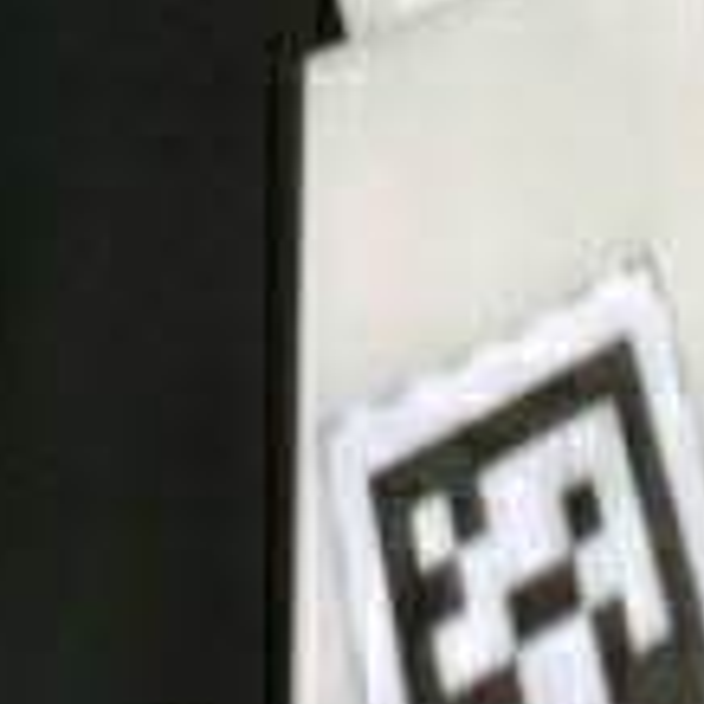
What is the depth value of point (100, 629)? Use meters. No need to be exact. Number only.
0.16

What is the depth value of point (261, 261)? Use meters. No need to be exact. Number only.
0.17

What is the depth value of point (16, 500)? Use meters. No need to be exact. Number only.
0.17

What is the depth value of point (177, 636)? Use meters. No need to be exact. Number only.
0.16

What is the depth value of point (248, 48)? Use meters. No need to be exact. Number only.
0.18

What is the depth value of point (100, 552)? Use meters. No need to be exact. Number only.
0.17

